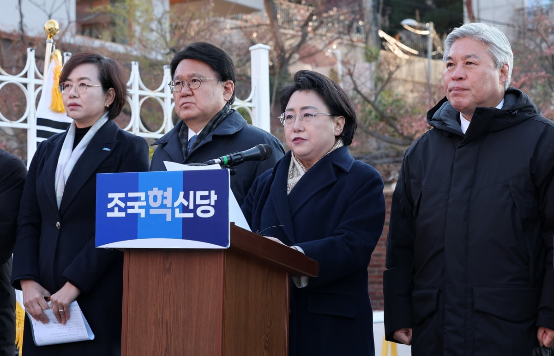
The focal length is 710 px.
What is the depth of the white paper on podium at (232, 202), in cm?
236.9
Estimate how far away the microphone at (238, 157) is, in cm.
253.9
